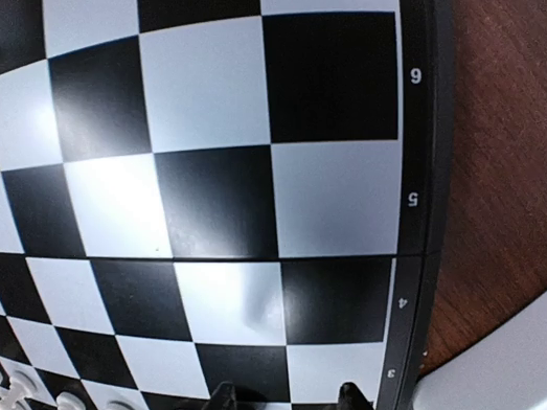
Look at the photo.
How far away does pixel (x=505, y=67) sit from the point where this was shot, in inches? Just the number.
3.4

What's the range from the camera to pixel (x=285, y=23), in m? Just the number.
0.076

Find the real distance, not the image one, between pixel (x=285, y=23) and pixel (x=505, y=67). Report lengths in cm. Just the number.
6.8

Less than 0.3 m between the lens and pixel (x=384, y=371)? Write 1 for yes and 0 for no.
1

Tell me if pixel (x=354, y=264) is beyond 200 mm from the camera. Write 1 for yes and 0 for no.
0

